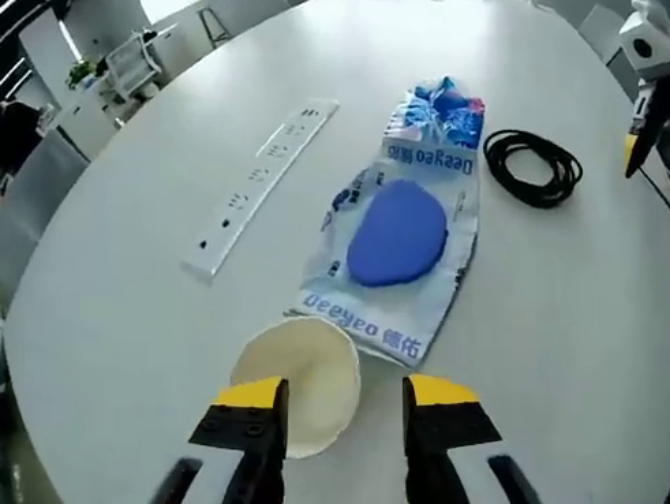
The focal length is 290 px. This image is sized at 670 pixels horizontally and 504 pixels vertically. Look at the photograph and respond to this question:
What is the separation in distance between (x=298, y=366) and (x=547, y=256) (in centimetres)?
22.9

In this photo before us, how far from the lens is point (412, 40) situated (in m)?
0.481

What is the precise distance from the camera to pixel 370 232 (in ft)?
0.788

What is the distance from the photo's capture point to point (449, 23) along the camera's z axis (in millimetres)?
540

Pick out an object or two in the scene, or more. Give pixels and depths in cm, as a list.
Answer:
- white worktop (146, 297): 26.7 cm

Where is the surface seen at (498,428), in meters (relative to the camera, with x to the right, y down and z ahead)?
(0.116, 0.127, 0.154)

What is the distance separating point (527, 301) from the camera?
0.641 ft

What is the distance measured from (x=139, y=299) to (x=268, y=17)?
4.507ft

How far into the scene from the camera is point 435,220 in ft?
0.771

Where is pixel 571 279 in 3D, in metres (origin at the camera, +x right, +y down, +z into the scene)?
(0.210, 0.025, 0.193)

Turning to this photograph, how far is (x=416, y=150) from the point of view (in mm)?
268

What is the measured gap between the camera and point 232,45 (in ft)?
2.234

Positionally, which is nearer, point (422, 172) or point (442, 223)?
point (442, 223)

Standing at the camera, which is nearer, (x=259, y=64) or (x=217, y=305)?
(x=217, y=305)

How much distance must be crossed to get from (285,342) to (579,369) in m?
0.227

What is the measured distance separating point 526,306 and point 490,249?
60 millimetres

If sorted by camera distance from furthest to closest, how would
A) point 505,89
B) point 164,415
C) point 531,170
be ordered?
point 505,89 → point 531,170 → point 164,415

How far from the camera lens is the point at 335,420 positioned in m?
0.118
